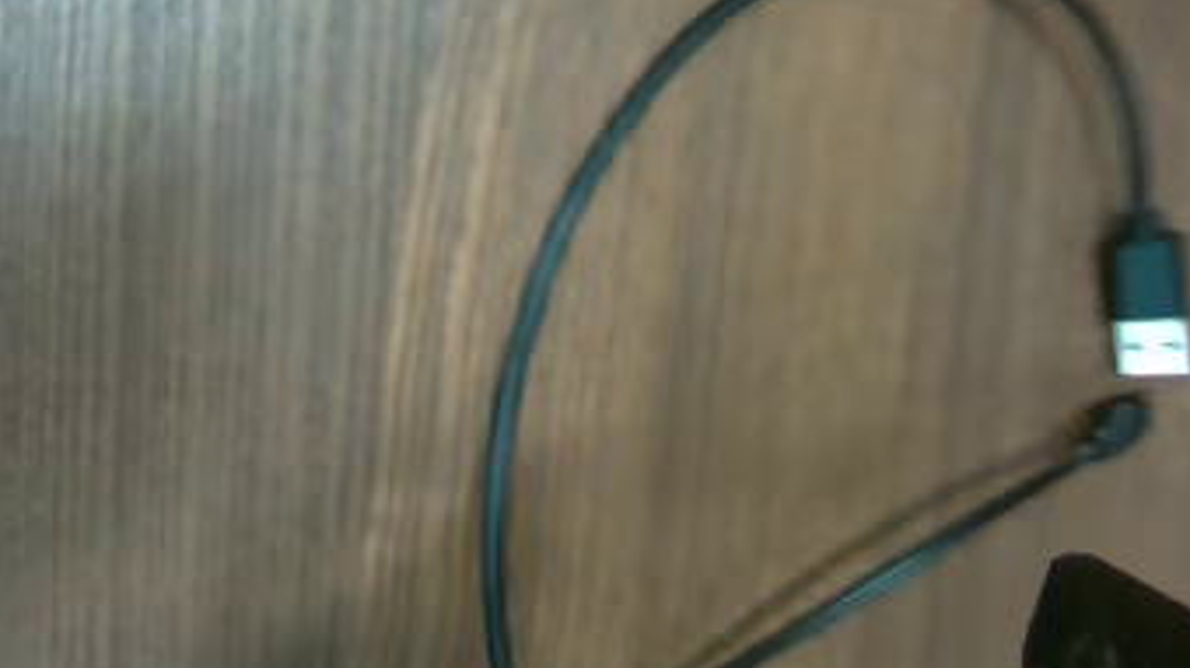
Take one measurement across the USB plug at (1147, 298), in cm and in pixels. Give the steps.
Physical size ≈ 3.3 cm
Edges: (1141, 215), (1154, 375)
Apparent size = √((1154 - 1141)² + (375 - 215)²) = 161 px
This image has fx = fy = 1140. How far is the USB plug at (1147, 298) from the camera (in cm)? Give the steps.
Depth = focal length · physical size / apparent size = 1140 · 3.3 / 161 = 23.4 cm
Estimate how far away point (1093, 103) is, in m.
0.226
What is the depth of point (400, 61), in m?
0.171
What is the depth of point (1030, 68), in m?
0.218
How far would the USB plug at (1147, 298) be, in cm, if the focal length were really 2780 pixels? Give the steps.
Depth = focal length · physical size / apparent size = 2780 · 3.3 / 161 = 57.0 cm
